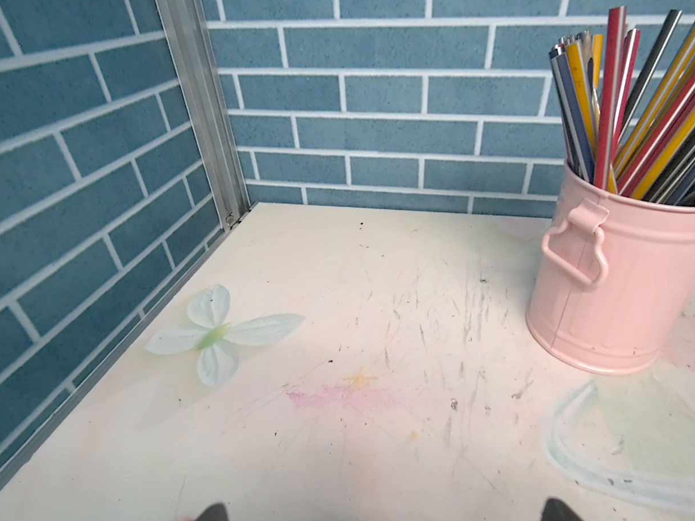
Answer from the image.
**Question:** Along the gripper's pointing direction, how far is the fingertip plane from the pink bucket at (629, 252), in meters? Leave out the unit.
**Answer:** 0.137

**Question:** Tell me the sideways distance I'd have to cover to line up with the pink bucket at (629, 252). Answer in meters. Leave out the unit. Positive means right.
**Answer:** 0.141

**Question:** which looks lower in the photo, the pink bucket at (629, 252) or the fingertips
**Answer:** the fingertips

